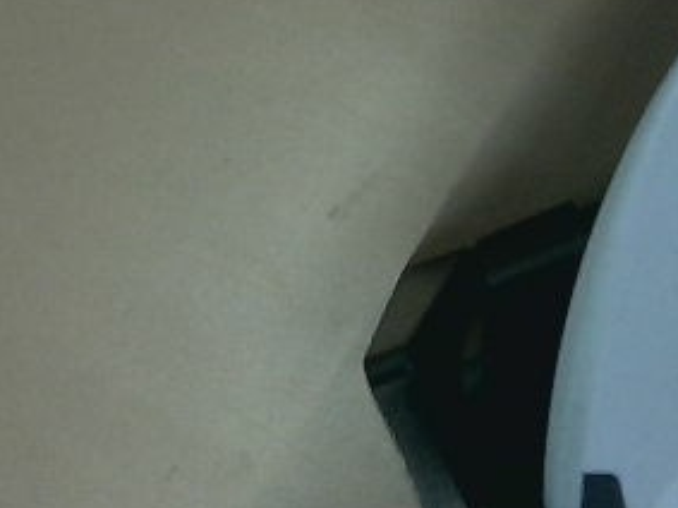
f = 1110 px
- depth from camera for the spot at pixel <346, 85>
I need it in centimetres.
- around 23.5 cm
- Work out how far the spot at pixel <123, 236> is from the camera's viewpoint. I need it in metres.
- around 0.247 m
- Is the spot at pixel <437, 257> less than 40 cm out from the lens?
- yes
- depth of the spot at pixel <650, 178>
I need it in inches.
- around 6.4 in
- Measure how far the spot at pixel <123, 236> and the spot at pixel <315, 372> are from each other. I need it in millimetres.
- around 51 mm
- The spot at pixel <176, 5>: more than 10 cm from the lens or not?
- yes
